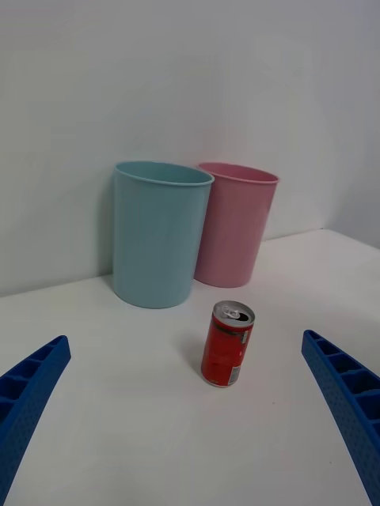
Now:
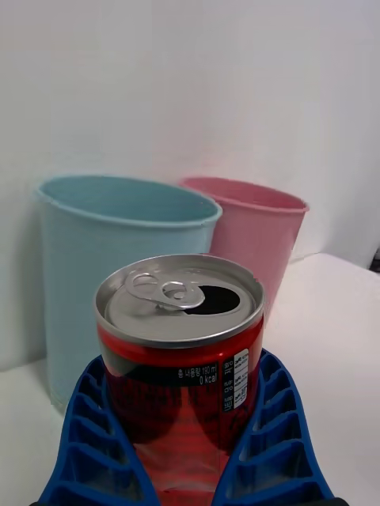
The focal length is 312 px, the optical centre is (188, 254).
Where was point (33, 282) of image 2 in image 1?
[105, 224]
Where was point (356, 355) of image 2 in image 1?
[322, 291]
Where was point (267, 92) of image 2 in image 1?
[262, 101]
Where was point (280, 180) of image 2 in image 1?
[278, 166]
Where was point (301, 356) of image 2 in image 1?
[279, 288]
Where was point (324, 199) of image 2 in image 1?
[322, 182]
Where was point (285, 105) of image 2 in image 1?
[278, 109]
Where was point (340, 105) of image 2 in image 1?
[330, 106]
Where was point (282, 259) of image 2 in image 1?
[260, 216]
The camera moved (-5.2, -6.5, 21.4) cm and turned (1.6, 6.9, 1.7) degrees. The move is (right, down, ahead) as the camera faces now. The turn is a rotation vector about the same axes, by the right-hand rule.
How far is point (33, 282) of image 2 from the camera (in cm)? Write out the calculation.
Match in image 1: (105, 224)
Lens distortion: small
Corrected for the turn = (105, 224) rotated by (-1.6, -6.9, -1.7) degrees = (63, 235)
Disparity in y = 235 - 282 = -47 px
Pixels from centre = 235 - 254 = -19 px
Depth = (focal length * move down - pixels from centre * move ahead) / disparity = (312 * (-6.5) - (-19) * 21.4) / (-47) = (-2028 - (-406.6)) / (-47) = -1621.4 / (-47) = 34.5 cm
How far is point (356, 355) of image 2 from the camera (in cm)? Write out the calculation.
Match in image 1: (322, 291)
Lens distortion: small
Corrected for the turn = (322, 291) rotated by (-1.6, -6.9, -1.7) degrees = (281, 295)
Disparity in x = 281 - 356 = -75 px
Pixels from centre = 281 - 188 = 93 px
Depth = (focal length * move right - pixels from centre * move ahead) / disparity = (312 * (-5.2) - 93 * 21.4) / (-75) = (-1622.4 - 1990.2) / (-75) = -3612.6 / (-75) = 48.2 cm
